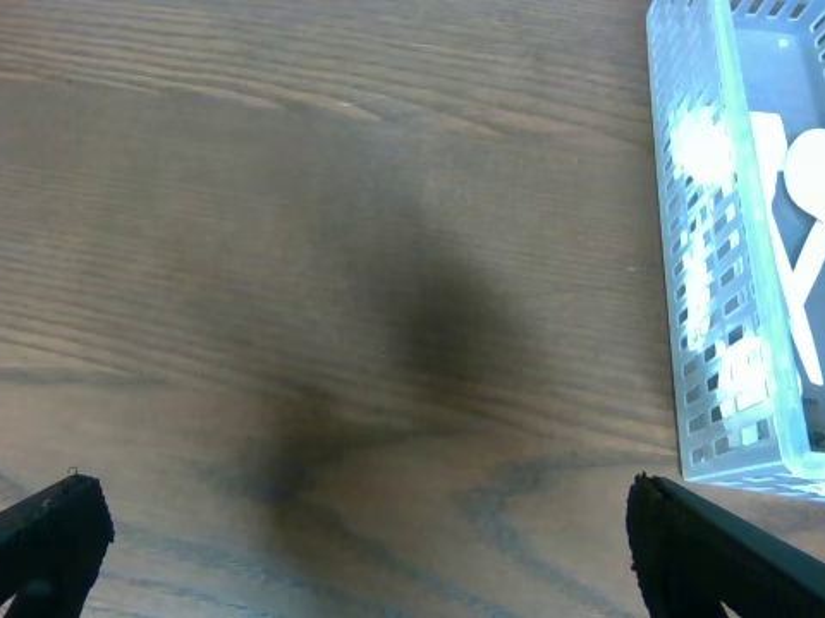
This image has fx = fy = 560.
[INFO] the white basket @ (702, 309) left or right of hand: right
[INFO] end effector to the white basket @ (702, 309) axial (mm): 154
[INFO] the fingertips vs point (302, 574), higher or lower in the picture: higher
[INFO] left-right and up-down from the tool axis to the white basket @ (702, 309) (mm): right: 153 and down: 38
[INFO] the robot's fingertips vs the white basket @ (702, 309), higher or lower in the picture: lower
